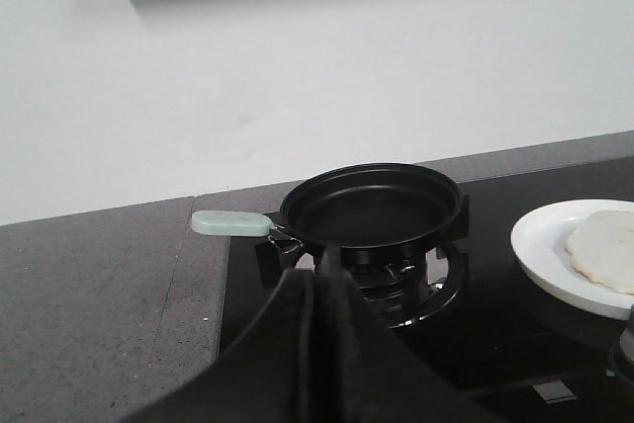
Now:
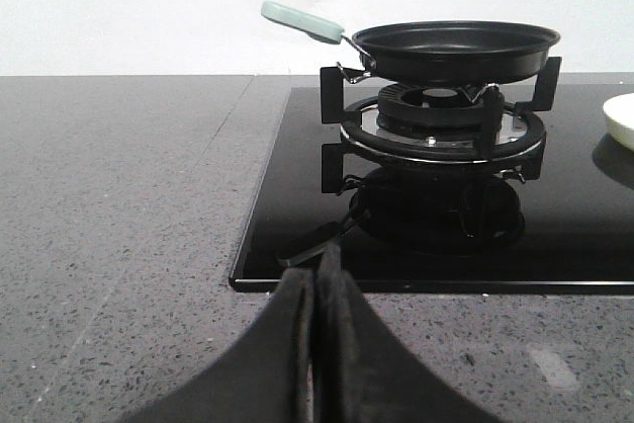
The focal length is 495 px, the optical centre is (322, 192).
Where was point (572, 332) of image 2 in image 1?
out of view
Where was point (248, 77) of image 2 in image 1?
[188, 202]
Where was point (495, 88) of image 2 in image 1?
[411, 263]
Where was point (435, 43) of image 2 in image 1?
[356, 185]
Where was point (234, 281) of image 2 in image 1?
out of view
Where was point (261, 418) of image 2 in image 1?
on the gripper
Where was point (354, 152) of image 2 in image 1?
hidden
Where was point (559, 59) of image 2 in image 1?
[465, 197]
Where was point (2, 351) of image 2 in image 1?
out of view
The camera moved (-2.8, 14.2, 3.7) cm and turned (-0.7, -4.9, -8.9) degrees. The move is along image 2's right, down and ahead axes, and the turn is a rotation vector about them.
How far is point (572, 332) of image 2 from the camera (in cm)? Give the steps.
Match in image 1: out of view, so can't triangulate
Depth by eye ≈ 22.0 cm
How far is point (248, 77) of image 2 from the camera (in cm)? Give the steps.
Match in image 1: (188, 202)
Lens distortion: small
With the camera's turn undone = (188, 202) rotated by (0.7, 4.9, 8.9) degrees = (233, 179)
Shift in y = 179 − 77 = 102 px
Pixels from centre = 179 − 192 = -13 px
Depth = (focal length × move down − pixels from centre × move ahead) ÷ shift = (495 × 14.2 − (-13) × 3.7) ÷ 102 = (7029 − (-48.1)) ÷ 102 = 7077.1 ÷ 102 = 69.4 cm
